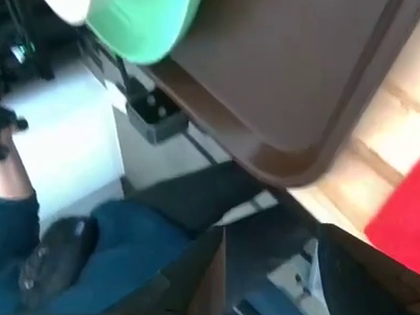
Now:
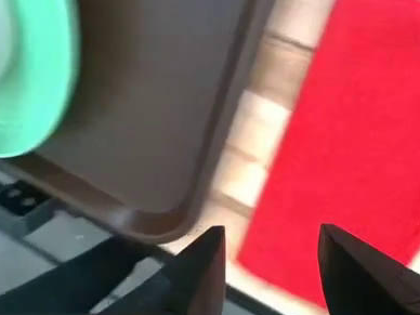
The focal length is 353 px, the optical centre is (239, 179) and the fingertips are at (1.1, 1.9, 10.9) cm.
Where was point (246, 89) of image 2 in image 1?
out of view
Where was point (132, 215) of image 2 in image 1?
[257, 147]
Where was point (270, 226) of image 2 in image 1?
out of view
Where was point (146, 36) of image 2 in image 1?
out of view
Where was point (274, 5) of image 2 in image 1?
out of view
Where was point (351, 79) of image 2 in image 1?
out of view
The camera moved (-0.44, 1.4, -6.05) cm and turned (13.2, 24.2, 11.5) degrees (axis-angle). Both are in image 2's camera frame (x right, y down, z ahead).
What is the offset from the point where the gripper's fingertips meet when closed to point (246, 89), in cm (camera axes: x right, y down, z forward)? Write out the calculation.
Match in image 1: out of view, so can't triangulate
Depth ≈ 23.0 cm
Right of the camera = (x - centre x) × depth / focal length = (246 - 239) × 23.0 / 353 = 0.5 cm
Down from the camera = (y - centre y) × depth / focal length = (89 - 179) × 23.0 / 353 = -5.9 cm
Offset = (right, down, depth) - fingertips = (0.5, -5.9, 23.0) - (1.1, 1.9, 10.9) = (-0.6, -7.8, 12.1) cm
If I closed now, would that point be between the fingertips? no
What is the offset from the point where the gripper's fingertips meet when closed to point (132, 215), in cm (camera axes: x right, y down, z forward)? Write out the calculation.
Match in image 1: (257, 147)
Lens distortion: small
With the camera's turn undone = (257, 147) rotated by (-13.2, -24.2, -11.5) degrees = (103, 243)
Shift in x = 103 - 132 = -29 px
Pixels from centre = 103 - 239 = -136 px
Depth = (focal length × move right - pixels from centre × move ahead) / shift = (353 × (-0.44) - (-136) × (-6.05)) / (-29) = (-155.32 - 822.8) / (-29) = -978.12 / (-29) = 33.7 cm
Right of the camera = (x - centre x) × depth / focal length = (132 - 239) × 33.7 / 353 = -10.2 cm
Down from the camera = (y - centre y) × depth / focal length = (215 - 179) × 33.7 / 353 = 3.4 cm
Offset = (right, down, depth) - fingertips = (-10.2, 3.4, 33.7) - (1.1, 1.9, 10.9) = (-11.3, 1.5, 22.8) cm
If I closed now, would that point be between the fingertips? no
